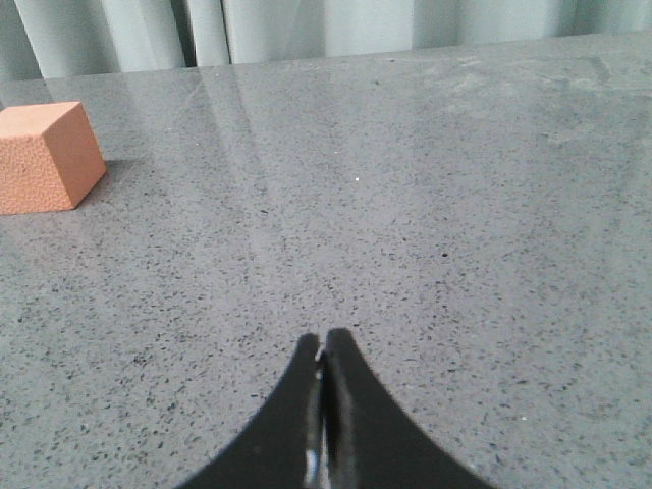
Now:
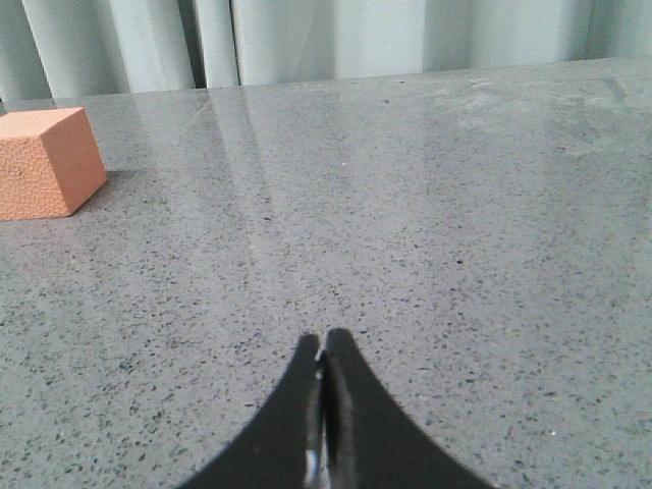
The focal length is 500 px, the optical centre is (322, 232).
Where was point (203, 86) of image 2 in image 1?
[193, 64]
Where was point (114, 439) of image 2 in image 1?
[134, 429]
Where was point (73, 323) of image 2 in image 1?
[87, 318]
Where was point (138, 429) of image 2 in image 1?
[155, 419]
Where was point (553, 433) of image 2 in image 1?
[524, 418]
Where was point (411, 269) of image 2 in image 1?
[399, 262]
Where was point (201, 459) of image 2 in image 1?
[213, 446]
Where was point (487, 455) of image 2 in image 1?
[465, 439]
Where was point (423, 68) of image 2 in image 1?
[413, 45]
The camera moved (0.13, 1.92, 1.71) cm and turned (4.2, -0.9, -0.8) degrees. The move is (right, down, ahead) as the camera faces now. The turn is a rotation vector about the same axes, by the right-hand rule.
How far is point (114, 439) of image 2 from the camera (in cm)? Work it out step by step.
Same point in image 1: (134, 429)
Lens distortion: small
With the camera's turn undone = (134, 429) rotated by (-4.2, 0.9, 0.8) degrees = (134, 469)
Parallax in y = 469 - 439 = 30 px
Pixels from centre = 469 - 232 = 237 px
Depth = (focal length * move down - pixels from centre * move ahead) / parallax = (500 * 1.92 - 237 * 1.71) / 30 = (960 - 405.27) / 30 = 554.73 / 30 = 18.5 cm
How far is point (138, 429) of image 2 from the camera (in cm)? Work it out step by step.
Same point in image 1: (155, 419)
Lens distortion: small
With the camera's turn undone = (155, 419) rotated by (-4.2, 0.9, 0.8) degrees = (156, 459)
Parallax in y = 459 - 429 = 30 px
Pixels from centre = 459 - 232 = 227 px
Depth = (focal length * move down - pixels from centre * move ahead) / parallax = (500 * 1.92 - 227 * 1.71) / 30 = (960 - 388.17) / 30 = 571.83 / 30 = 19.1 cm
